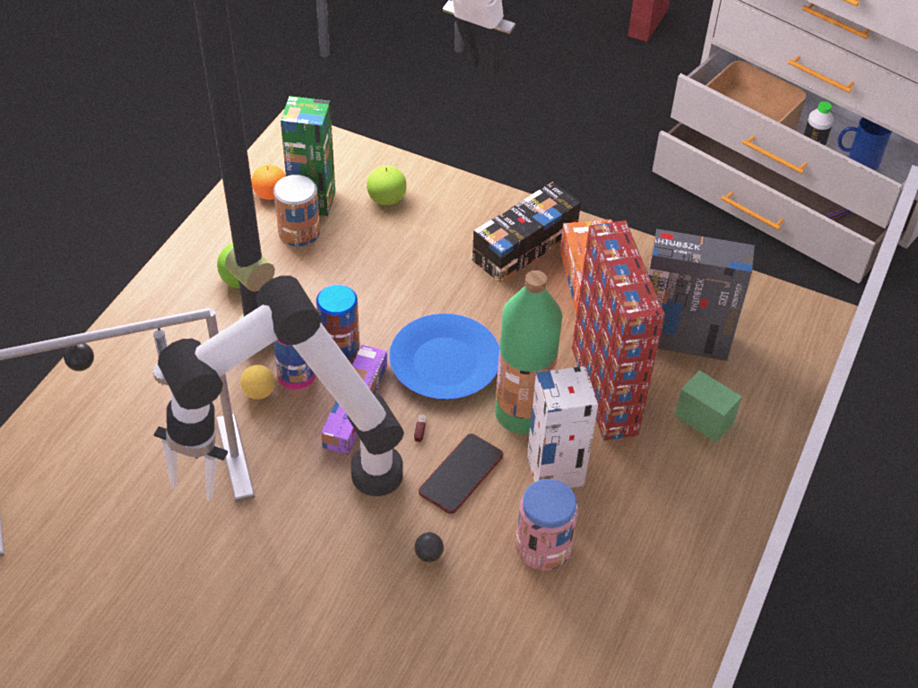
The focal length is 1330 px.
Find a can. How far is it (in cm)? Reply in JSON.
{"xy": [341, 317], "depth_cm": 208.9}
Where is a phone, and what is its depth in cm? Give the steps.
Pixel: (461, 473)
Edge pixels: (445, 460), (477, 487)
Span in pixels = √((477 - 445)² + (487 - 460)²) = 42 px
True span ≈ 6.6 cm
Depth = focal length × true span / span in pixels = 1330 × 6.6 / 42 = 209.0 cm
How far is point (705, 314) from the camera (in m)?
2.127
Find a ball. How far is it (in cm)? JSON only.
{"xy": [257, 382], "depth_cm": 208.2}
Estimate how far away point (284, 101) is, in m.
3.601
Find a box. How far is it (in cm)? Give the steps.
Pixel: (523, 231)
Edge pixels: (476, 263), (575, 199)
Span in pixels = √((575 - 476)² + (263 - 199)²) = 118 px
True span ≈ 20.9 cm
Depth = focal length × true span / span in pixels = 1330 × 20.9 / 118 = 235.6 cm
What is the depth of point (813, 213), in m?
3.154
